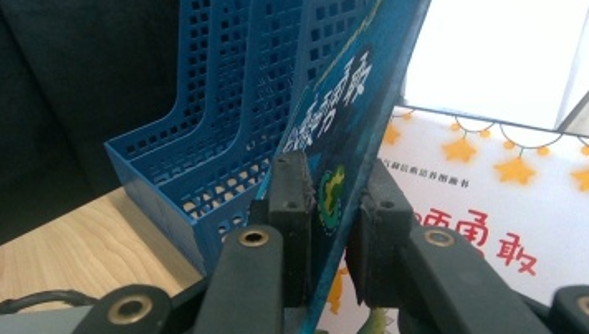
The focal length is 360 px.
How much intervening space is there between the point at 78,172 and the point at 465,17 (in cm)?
168.7

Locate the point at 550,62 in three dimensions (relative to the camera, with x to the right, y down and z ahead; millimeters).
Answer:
(1069, -440, 1485)

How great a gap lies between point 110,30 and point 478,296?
126.4cm

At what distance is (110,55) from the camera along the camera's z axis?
1109mm

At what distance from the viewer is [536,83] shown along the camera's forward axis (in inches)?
60.67

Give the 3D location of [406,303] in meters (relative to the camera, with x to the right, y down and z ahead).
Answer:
(0.023, 0.028, 0.075)

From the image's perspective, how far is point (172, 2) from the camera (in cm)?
117.2

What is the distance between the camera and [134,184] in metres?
0.443

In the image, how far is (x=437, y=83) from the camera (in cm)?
178.0

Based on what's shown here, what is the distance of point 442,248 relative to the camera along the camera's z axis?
69 millimetres

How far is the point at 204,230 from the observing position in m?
0.335

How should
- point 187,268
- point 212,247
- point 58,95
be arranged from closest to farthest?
point 212,247, point 187,268, point 58,95

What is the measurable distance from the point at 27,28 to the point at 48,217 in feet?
1.876

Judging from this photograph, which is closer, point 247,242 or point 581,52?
point 247,242

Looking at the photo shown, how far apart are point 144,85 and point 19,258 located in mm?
884

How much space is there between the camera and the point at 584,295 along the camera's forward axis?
5.8 cm

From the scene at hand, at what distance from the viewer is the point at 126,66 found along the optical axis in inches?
45.41

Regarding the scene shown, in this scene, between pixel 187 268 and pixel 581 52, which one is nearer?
pixel 187 268

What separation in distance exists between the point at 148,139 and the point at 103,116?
776 mm

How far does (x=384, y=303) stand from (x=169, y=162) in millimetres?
437

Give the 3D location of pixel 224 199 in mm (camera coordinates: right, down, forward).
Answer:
(-86, 40, 443)

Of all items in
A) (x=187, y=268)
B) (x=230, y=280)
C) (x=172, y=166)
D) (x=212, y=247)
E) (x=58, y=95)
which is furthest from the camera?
(x=58, y=95)

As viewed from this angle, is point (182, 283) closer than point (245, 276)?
No
